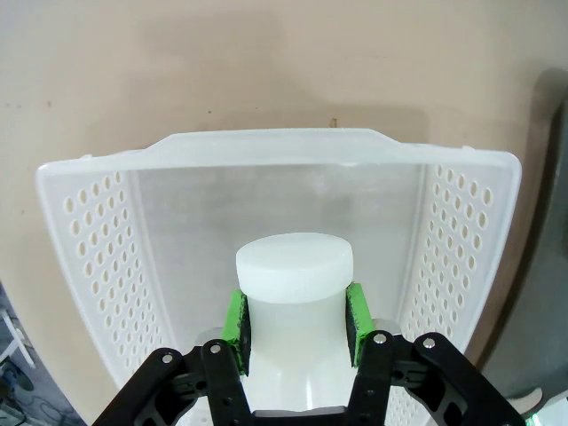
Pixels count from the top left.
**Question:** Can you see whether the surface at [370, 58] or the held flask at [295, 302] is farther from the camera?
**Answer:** the surface at [370, 58]

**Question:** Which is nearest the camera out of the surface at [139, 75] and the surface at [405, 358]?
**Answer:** the surface at [405, 358]

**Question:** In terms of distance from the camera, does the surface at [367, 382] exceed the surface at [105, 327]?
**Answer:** no

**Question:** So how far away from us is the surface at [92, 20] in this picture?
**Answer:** 14.6 cm

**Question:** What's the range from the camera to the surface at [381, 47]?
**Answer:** 15.8 cm

